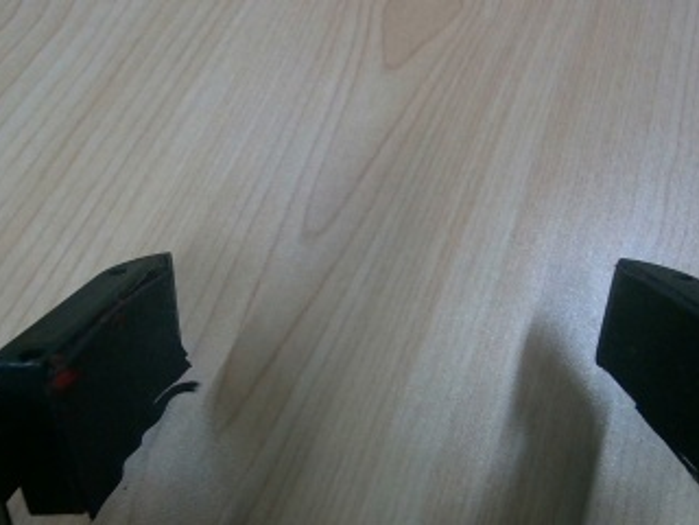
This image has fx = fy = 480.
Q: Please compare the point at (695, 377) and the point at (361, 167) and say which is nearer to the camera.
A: The point at (695, 377) is closer to the camera.
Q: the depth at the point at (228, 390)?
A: 108 millimeters or so.
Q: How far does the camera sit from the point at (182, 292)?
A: About 117 millimeters from the camera.
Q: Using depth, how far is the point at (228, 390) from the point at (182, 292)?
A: 28 millimeters or so.
